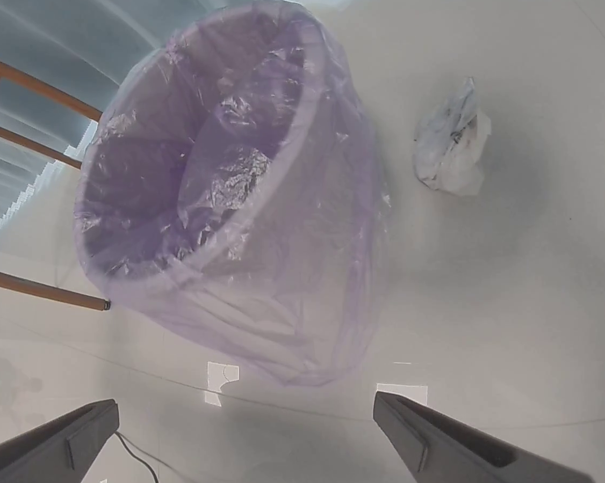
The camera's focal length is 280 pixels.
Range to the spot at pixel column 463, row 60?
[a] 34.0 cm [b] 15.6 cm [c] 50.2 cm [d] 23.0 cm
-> a
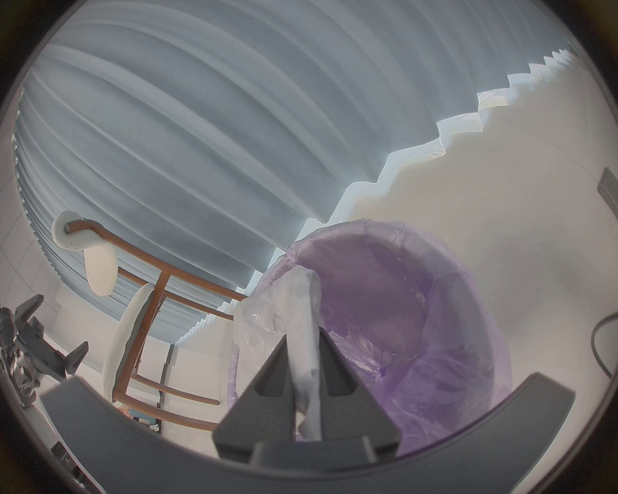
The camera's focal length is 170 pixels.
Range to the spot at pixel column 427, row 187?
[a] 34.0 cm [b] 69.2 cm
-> a
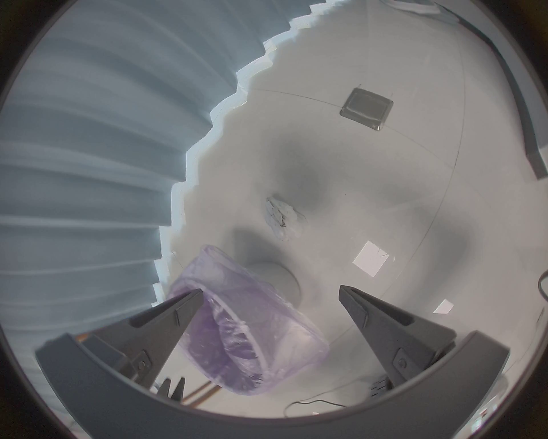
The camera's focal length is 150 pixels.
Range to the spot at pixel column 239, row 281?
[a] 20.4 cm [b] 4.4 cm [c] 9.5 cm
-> a
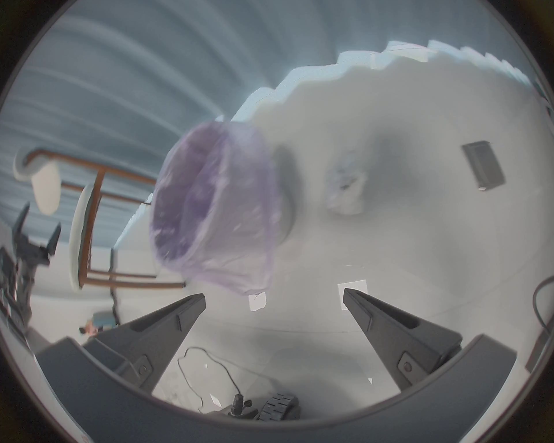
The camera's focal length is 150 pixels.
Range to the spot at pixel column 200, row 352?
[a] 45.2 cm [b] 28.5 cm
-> a
